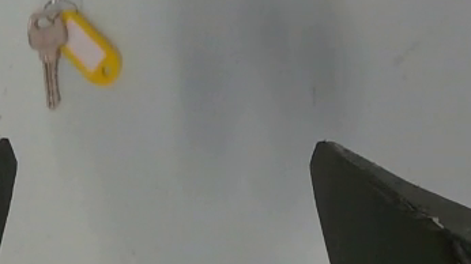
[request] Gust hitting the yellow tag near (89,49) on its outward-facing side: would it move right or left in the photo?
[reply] right
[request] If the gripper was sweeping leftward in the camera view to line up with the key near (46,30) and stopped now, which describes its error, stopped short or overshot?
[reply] stopped short
